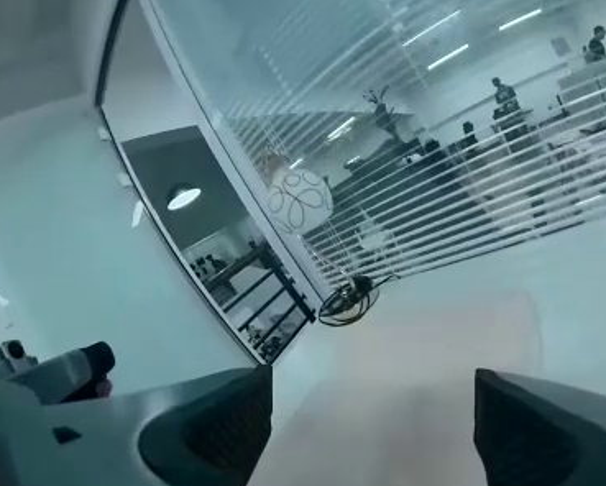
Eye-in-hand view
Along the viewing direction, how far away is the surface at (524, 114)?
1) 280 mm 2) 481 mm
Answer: 1
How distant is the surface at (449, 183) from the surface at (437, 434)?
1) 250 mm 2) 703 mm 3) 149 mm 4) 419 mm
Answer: 4
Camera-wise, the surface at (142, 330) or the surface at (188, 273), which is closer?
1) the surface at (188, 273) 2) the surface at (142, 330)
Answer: 2
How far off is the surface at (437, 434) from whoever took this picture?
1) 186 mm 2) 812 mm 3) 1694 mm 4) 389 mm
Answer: 1
